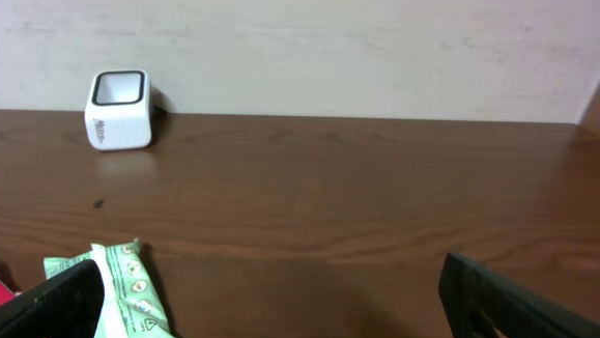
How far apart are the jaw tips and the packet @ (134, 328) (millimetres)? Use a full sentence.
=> Distance from the claw tips to the packet @ (134, 328) is estimated at 183 mm.
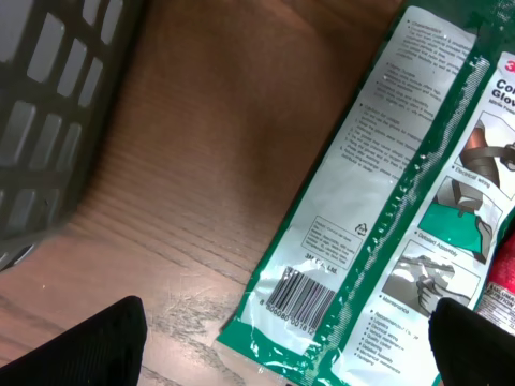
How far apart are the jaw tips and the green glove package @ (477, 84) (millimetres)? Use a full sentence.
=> Distance from the claw tips to the green glove package @ (477, 84) is estimated at 208 mm.
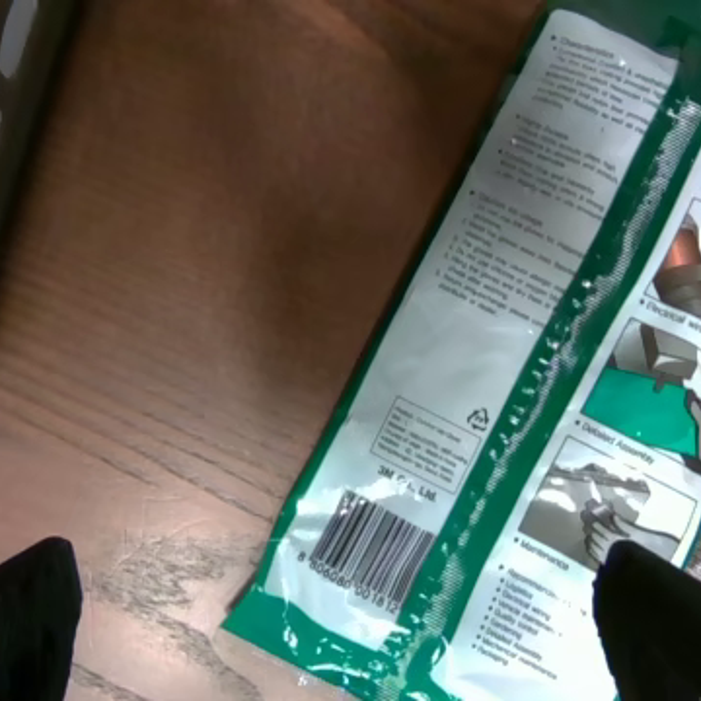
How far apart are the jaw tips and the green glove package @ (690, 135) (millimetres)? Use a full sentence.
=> Distance from the claw tips to the green glove package @ (690, 135) is estimated at 213 mm.
